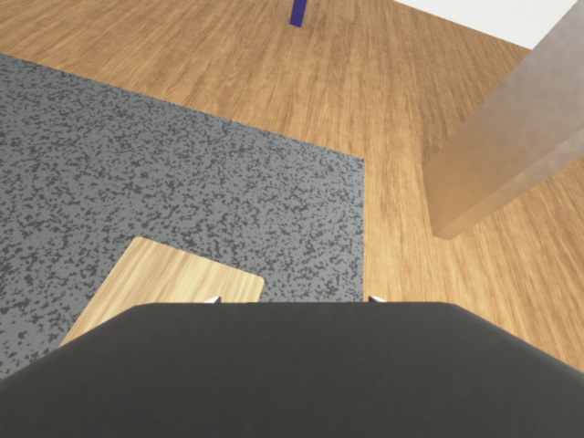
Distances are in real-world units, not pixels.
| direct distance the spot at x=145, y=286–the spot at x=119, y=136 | 32.2 cm. |
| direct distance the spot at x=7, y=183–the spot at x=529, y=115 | 161.4 cm. |
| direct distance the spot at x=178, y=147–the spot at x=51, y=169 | 21.2 cm. |
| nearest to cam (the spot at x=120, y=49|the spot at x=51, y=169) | The spot at x=51, y=169. |
